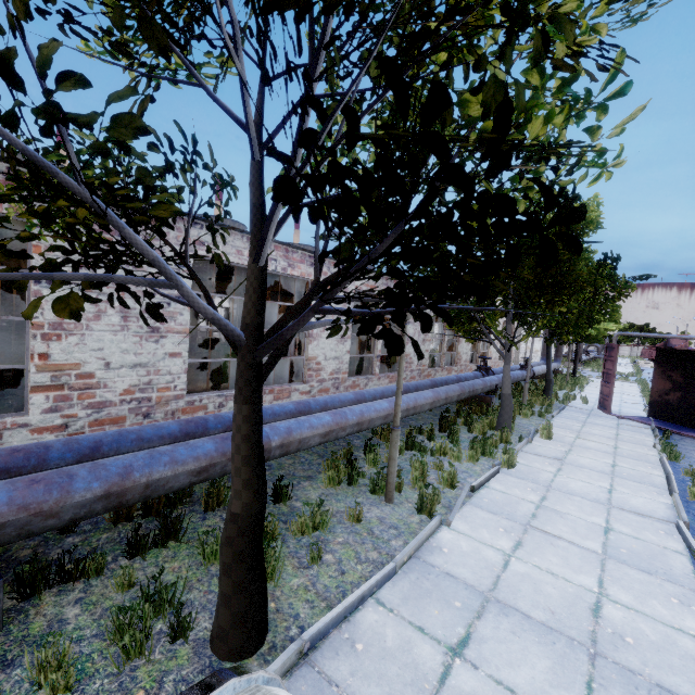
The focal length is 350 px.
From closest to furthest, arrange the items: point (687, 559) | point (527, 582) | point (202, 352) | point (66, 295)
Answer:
1. point (66, 295)
2. point (527, 582)
3. point (687, 559)
4. point (202, 352)

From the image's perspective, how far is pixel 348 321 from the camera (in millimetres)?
4289

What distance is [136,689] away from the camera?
277cm

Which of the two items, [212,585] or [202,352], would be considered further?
[202,352]

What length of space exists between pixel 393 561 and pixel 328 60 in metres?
5.02

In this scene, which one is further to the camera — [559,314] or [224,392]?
[559,314]

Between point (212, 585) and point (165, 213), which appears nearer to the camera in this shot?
point (165, 213)

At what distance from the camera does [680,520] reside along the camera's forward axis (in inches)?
233

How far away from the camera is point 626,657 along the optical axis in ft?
11.1

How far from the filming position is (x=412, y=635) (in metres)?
3.45

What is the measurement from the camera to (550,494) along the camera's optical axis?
6.86 metres

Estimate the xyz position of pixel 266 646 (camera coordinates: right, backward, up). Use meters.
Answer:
(-0.75, -3.21, -2.76)

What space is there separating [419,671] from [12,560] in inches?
182

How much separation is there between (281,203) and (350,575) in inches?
165

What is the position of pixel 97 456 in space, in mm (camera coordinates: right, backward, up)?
(-3213, -4461, -1401)

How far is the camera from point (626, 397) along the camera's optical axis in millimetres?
20688

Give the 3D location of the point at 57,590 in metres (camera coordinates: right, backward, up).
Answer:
(-3.05, -3.65, -2.55)

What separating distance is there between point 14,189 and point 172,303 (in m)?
4.54

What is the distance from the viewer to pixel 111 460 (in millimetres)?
3889

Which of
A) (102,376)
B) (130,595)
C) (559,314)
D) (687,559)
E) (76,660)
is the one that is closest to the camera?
(76,660)

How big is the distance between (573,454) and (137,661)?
404 inches

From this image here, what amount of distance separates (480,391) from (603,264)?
5.64 metres

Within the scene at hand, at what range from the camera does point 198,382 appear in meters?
14.6
